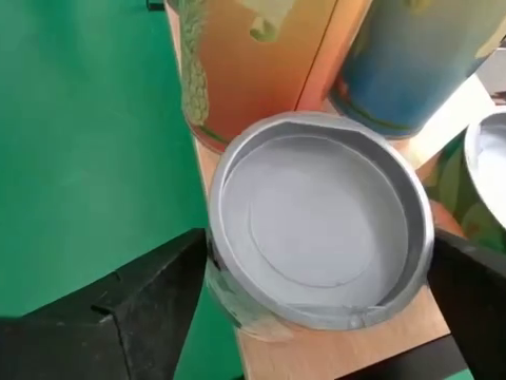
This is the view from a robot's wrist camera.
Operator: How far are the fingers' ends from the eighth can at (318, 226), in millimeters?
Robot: 11
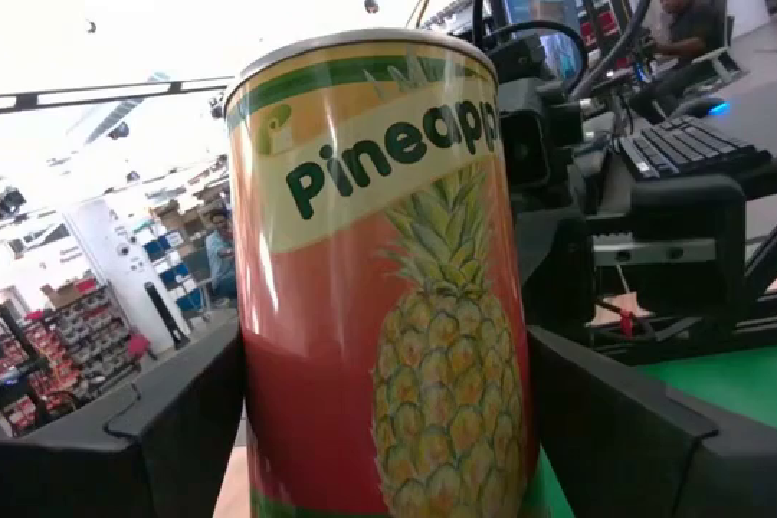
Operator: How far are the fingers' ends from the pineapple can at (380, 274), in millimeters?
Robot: 34
